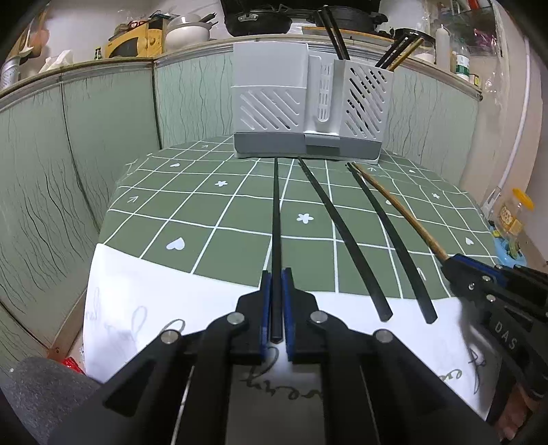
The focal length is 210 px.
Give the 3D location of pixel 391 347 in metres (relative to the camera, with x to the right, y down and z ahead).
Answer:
(0.041, 0.042, 0.057)

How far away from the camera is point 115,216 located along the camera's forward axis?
178 millimetres

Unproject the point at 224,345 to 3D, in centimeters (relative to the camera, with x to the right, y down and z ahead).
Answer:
(-1.7, 4.1, 6.3)

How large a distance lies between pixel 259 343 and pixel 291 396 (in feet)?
0.125

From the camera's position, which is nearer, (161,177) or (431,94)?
(161,177)

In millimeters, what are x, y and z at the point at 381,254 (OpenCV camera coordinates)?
(83, 21, 149)

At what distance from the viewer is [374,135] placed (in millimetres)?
285

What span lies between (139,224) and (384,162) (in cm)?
39.4

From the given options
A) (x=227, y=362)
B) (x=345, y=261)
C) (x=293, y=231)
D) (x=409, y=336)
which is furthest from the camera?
(x=293, y=231)

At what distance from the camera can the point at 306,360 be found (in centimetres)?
6.5

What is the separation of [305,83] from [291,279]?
0.264 m

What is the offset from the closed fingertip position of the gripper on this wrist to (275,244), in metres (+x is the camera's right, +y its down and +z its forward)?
(0.001, -0.022, 0.026)

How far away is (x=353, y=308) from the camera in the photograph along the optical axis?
0.113 m

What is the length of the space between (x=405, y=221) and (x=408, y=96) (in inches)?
25.15

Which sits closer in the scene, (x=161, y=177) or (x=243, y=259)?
(x=243, y=259)

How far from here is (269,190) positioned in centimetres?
22.1

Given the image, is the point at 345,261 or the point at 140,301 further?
the point at 345,261

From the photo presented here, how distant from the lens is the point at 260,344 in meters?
0.067

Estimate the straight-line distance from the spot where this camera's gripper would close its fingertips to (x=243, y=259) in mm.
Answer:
28

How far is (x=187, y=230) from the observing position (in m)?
0.167

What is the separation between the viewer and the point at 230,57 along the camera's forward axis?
1.814ft

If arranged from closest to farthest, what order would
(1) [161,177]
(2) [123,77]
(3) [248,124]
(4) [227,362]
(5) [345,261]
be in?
1. (4) [227,362]
2. (5) [345,261]
3. (1) [161,177]
4. (3) [248,124]
5. (2) [123,77]

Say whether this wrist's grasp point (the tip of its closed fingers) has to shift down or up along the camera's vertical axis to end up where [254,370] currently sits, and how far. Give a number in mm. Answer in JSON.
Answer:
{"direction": "down", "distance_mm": 34}

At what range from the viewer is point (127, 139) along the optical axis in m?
0.604

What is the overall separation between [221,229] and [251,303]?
0.092m

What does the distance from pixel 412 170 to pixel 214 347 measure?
0.409 metres

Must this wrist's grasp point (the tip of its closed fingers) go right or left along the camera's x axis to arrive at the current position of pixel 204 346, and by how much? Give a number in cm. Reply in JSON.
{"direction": "left", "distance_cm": 2.4}
